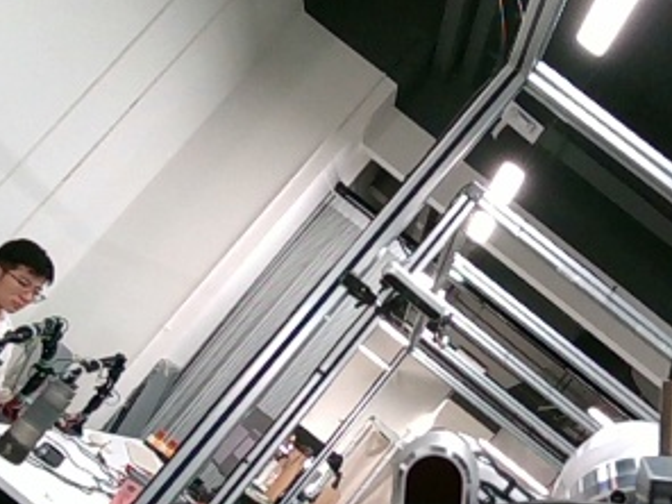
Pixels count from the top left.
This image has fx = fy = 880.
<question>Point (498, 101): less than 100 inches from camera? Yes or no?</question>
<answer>yes</answer>
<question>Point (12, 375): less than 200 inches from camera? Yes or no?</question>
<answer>yes</answer>
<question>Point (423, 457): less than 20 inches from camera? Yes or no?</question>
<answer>yes</answer>
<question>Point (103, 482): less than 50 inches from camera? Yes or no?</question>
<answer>no</answer>
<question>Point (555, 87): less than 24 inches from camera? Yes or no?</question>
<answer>no</answer>
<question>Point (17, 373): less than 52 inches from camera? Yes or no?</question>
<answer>no</answer>
